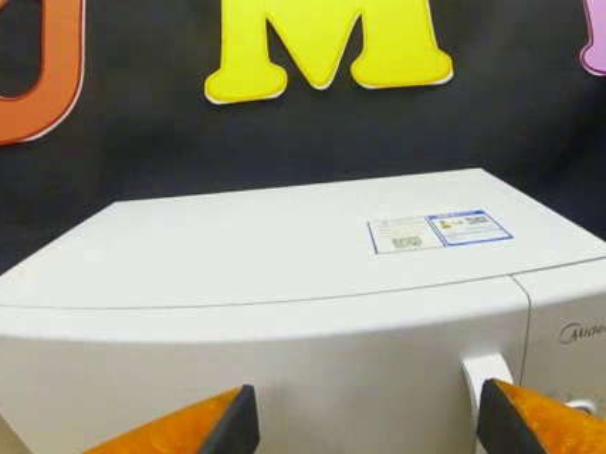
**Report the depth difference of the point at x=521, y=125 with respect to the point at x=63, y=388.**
37.3 cm

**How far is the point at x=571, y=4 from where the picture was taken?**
52.2 cm

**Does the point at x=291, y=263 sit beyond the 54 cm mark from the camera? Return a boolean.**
false

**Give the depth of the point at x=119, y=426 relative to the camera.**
21.4 cm

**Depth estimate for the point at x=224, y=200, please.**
40.8 cm

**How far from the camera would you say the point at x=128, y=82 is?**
55.8 cm

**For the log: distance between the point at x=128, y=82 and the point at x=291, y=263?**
45.5 cm

